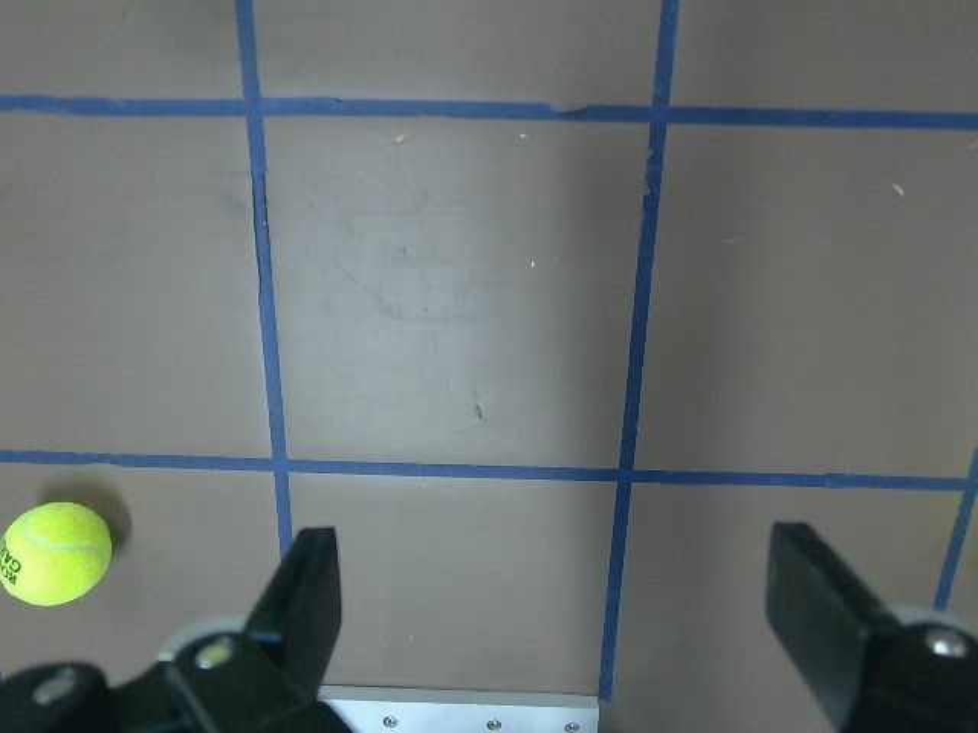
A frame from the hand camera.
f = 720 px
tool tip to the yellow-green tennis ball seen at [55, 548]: 43.2 cm
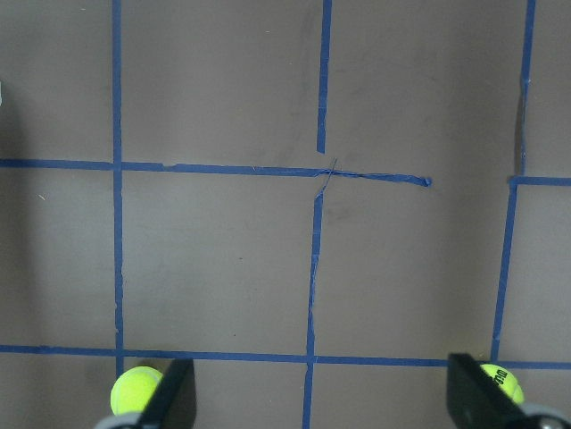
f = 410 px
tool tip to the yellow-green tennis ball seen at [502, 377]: 44.2 cm
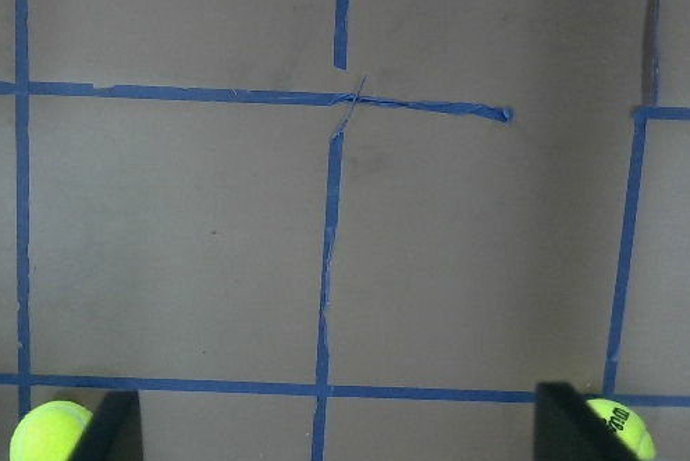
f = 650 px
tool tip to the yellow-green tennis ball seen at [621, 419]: 44.3 cm
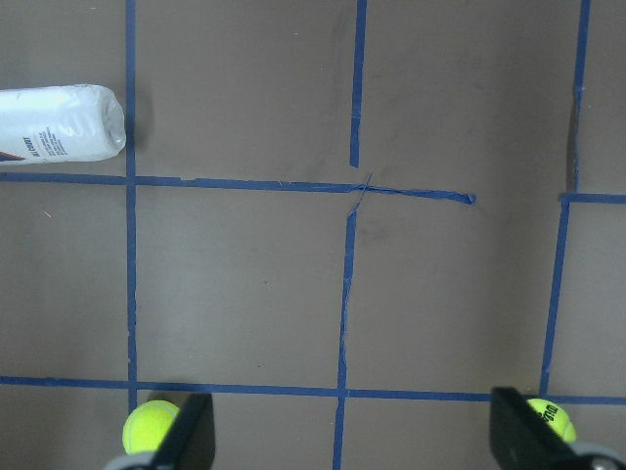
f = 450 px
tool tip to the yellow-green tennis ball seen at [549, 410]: 44.4 cm
